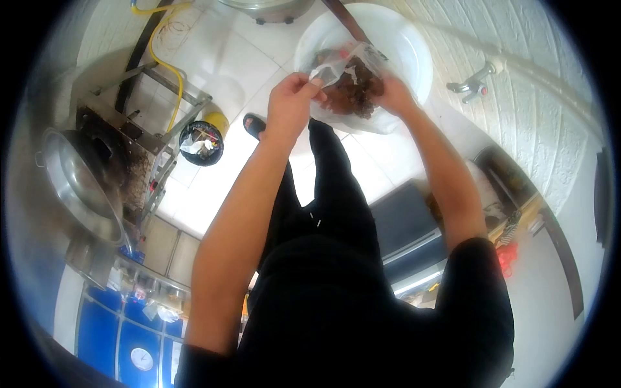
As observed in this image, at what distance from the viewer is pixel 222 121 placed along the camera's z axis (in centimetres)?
114.9

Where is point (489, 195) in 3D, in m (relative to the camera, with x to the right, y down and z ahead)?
(1.893, -0.031, 1.402)

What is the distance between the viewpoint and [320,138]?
2.709 feet

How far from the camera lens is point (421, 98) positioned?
23.24 inches

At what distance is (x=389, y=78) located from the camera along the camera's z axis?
406 mm

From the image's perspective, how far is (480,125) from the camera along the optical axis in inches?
19.83

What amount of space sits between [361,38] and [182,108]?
123.8 cm

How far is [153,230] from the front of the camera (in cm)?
177.0

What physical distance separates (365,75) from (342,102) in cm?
11.0

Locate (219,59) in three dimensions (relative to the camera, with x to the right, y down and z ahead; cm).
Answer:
(-51.0, -80.2, 85.9)

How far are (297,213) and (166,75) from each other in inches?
45.22

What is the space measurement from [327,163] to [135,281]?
2674 mm

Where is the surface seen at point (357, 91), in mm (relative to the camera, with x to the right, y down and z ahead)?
(148, -313, 511)

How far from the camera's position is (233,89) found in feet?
3.320

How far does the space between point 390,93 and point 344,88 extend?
13.9 cm

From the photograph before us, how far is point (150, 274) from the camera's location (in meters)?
1.582

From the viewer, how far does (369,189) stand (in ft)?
5.601
